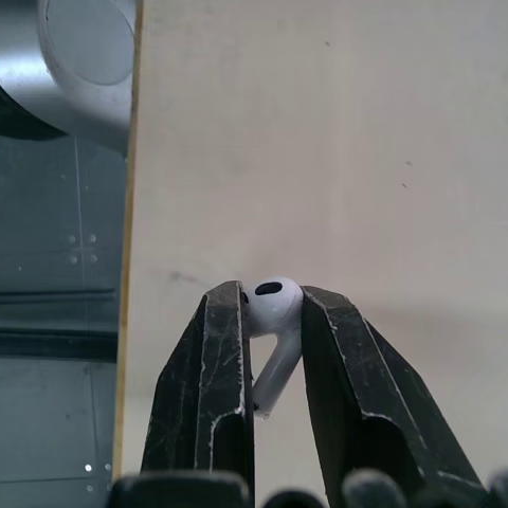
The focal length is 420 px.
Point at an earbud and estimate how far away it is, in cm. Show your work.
Location: (271, 310)
Endpoints: (272, 279), (279, 398)
Span in the image = √((279 − 272)² + (398 − 279)²) = 119 px
True span ≈ 2.8 cm
Depth = focal length × true span ÷ span in the image = 420 × 2.8 ÷ 119 = 9.9 cm
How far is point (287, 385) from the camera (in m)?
0.10
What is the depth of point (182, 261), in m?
0.10
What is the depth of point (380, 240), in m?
0.10
